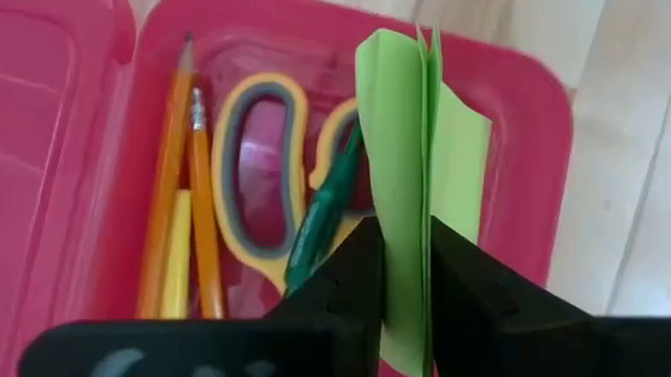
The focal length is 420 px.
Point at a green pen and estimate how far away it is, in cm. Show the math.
Pixel: (333, 195)
Edges: (310, 203), (341, 217)
Size in the image = sqrt((341 - 310)^2 + (217 - 203)^2) = 34 px
Real size ≈ 1.2 cm
Depth = focal length * real size / size in the image = 420 * 1.2 / 34 = 14.8 cm
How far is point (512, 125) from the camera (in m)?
0.161
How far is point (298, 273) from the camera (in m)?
0.145
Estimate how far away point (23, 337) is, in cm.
14.3
